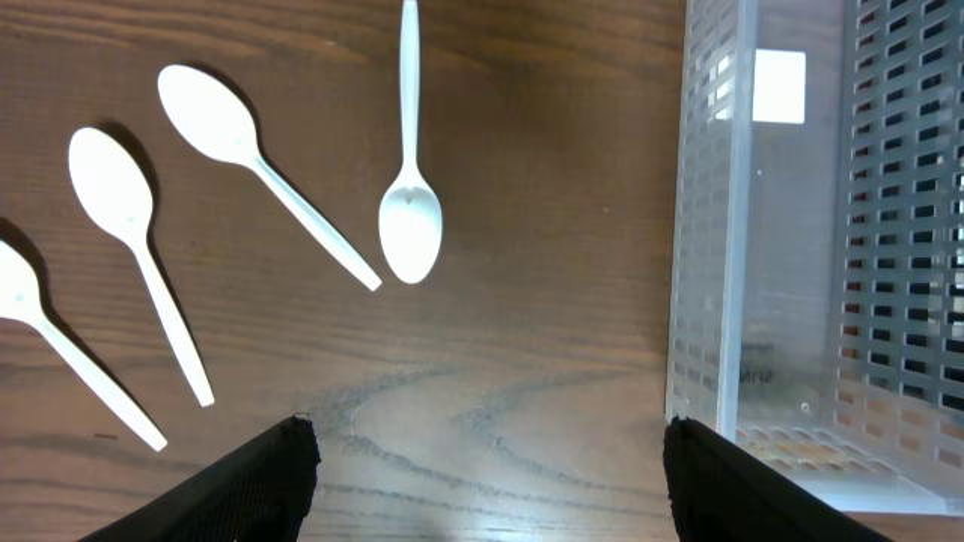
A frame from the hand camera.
The gap between the jaw tips and the spoon at pixel 208,115 is about 277mm.
In the pointing direction, the distance still to close between the jaws and the white basket at pixel 818,315 is 194mm.
The white basket at pixel 818,315 is positioned to the gripper's right.
